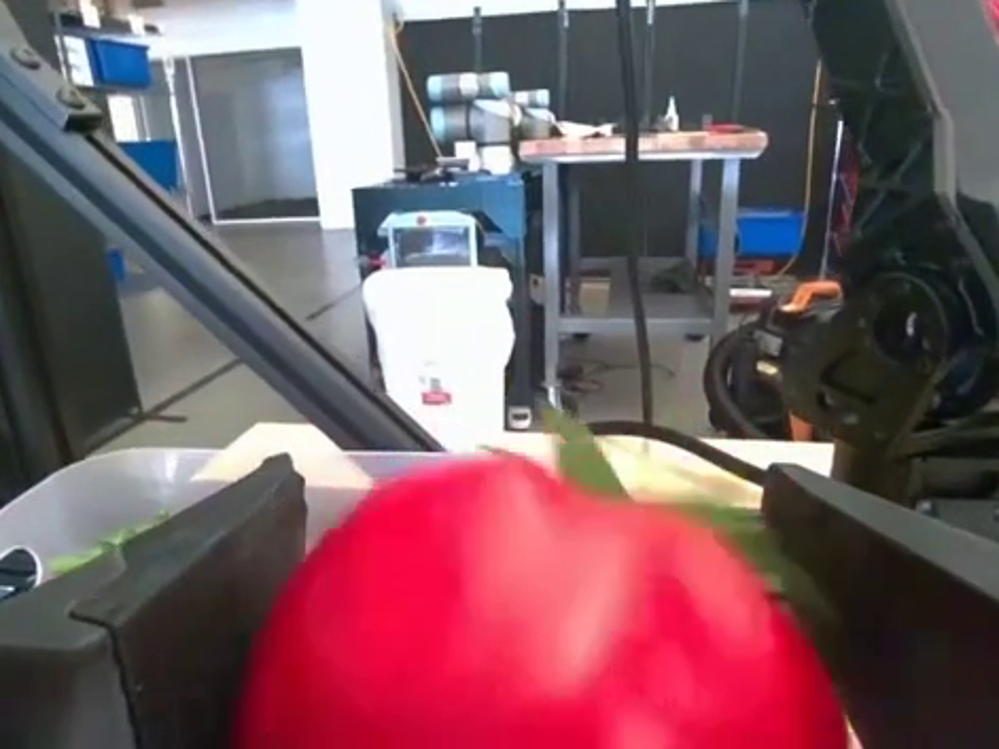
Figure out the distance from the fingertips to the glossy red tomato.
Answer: 4.2 centimetres.
